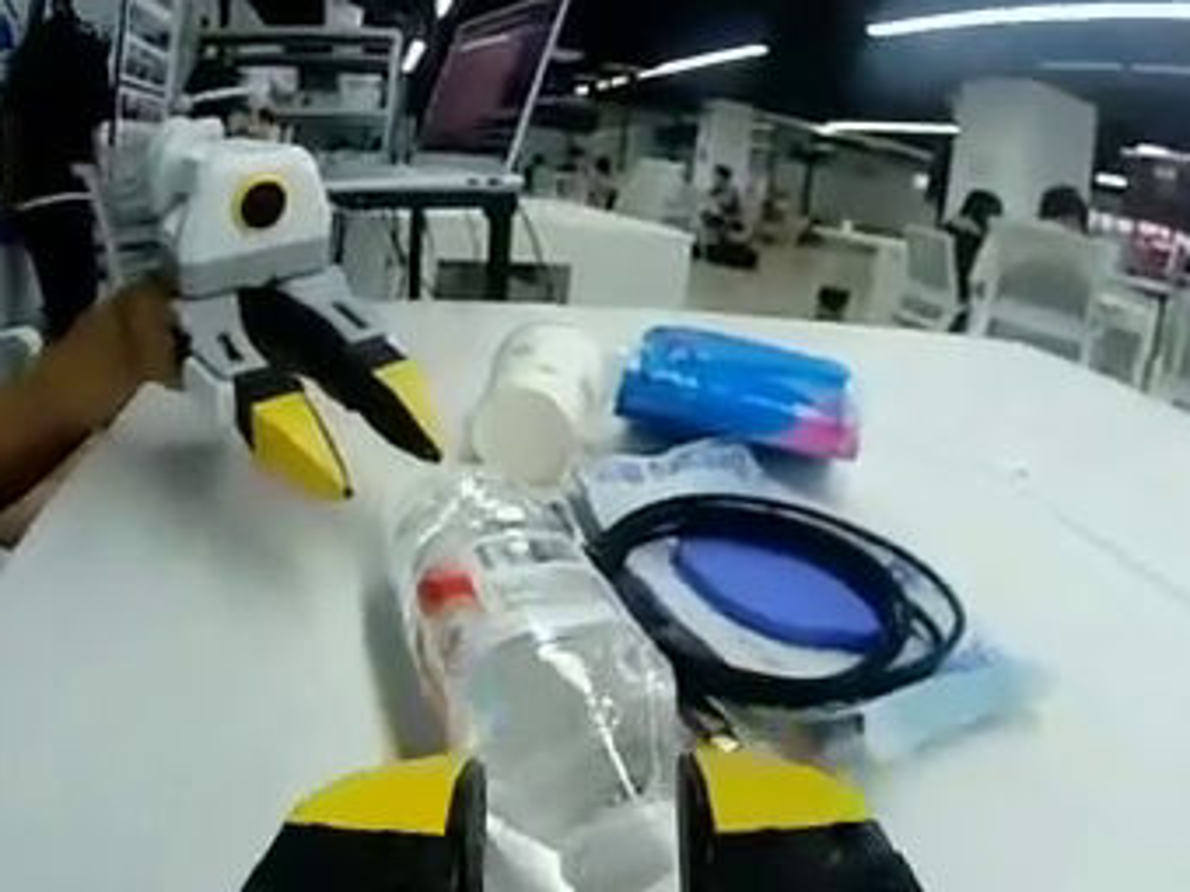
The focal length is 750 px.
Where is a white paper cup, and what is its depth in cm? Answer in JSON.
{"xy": [551, 372], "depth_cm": 37.6}
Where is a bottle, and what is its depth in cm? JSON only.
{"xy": [551, 680], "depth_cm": 16.5}
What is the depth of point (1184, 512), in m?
0.42
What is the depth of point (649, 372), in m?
0.41
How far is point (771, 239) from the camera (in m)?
5.24
